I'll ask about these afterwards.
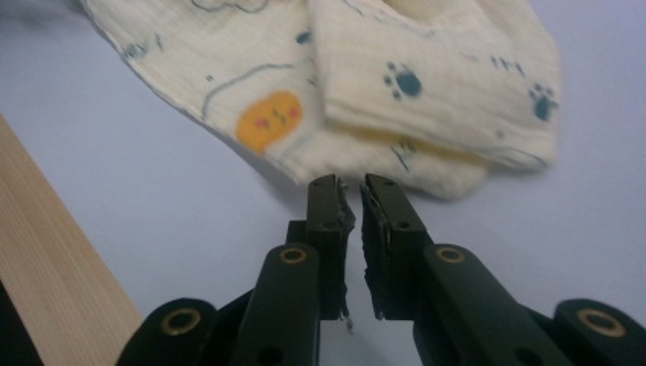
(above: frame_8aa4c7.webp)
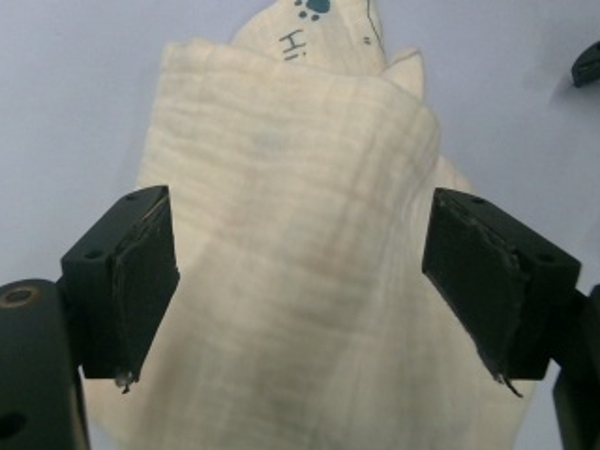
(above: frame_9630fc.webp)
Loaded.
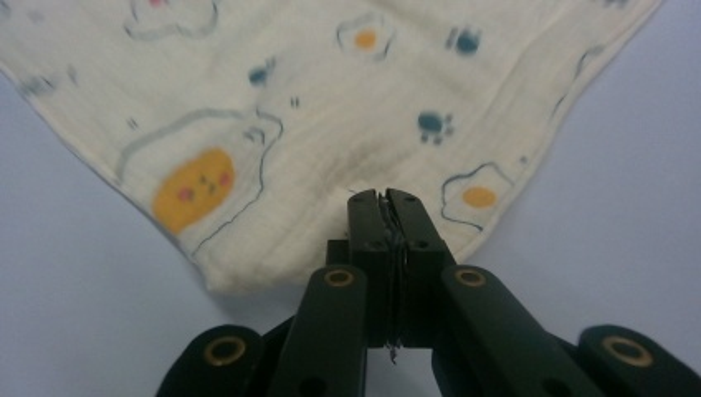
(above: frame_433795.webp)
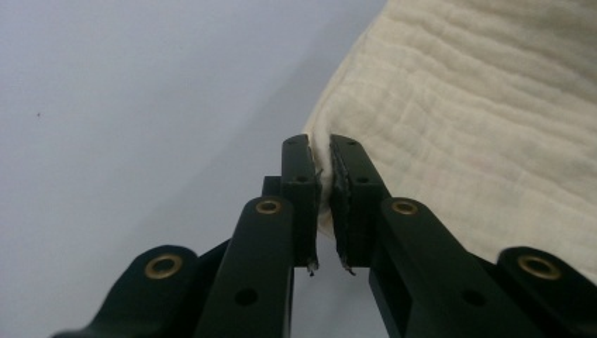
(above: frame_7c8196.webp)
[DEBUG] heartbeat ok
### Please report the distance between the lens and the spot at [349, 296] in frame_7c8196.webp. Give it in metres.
I'd say 0.154 meters.

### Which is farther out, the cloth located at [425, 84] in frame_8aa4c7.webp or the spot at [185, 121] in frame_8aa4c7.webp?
I think the spot at [185, 121] in frame_8aa4c7.webp.

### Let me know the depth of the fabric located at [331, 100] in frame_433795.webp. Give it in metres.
I'd estimate 0.156 meters.

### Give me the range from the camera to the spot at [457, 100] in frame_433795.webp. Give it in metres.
Roughly 0.156 meters from the viewpoint.

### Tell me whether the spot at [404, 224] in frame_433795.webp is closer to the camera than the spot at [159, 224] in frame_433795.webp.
Yep.

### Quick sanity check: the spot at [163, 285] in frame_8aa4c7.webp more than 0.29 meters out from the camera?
Nope.

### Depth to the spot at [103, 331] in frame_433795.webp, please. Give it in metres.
Roughly 0.124 meters from the viewpoint.

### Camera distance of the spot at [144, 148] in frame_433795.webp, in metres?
Estimated at 0.152 meters.

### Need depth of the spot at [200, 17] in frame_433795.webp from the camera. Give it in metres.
I'd estimate 0.183 meters.

